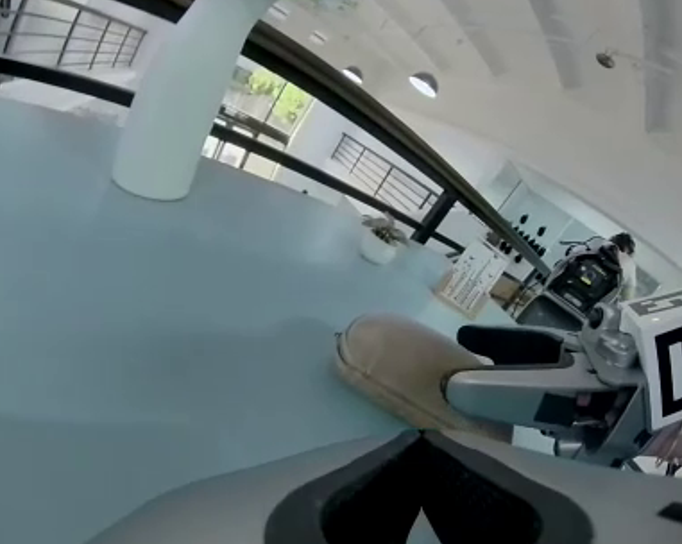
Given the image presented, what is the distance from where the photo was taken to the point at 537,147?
3.03m

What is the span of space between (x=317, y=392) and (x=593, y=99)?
4726 millimetres

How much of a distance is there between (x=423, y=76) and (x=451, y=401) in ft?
15.37

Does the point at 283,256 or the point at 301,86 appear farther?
the point at 301,86

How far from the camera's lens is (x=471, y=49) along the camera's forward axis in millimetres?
3283

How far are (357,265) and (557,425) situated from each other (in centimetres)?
32.8

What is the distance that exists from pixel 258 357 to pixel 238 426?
53 mm

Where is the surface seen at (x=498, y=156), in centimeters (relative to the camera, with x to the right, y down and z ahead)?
(236.0, -190.4, 359.2)

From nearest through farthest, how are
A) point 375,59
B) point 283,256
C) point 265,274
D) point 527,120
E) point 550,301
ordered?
point 265,274, point 283,256, point 550,301, point 527,120, point 375,59

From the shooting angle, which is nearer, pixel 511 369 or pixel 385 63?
pixel 511 369

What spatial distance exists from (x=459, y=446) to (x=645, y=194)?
4044 millimetres

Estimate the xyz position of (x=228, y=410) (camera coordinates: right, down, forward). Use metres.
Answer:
(-0.064, 0.073, 0.138)

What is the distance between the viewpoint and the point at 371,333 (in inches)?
7.57

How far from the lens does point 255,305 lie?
223mm

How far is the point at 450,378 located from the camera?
0.14 meters

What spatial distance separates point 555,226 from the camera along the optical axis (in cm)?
372.7

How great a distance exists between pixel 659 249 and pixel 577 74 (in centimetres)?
257.6

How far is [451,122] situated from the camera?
13.829 ft

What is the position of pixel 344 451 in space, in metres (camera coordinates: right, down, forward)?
(-0.002, 0.060, 0.081)

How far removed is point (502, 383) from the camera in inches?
4.87

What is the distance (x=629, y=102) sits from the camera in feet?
5.93

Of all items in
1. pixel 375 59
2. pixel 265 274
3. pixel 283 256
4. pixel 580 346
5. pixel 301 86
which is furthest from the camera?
pixel 375 59

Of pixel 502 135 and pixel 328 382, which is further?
pixel 502 135
